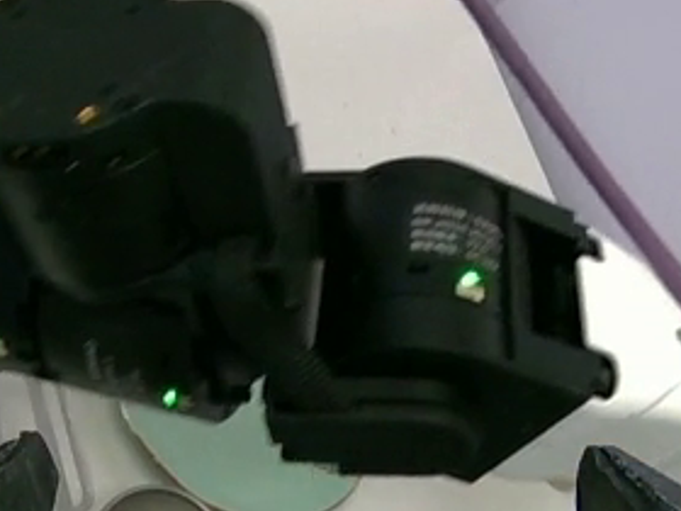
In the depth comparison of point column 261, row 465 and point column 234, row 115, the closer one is point column 234, row 115.
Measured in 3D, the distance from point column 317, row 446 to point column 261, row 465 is 14 inches.
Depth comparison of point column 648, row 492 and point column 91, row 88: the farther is point column 91, row 88.
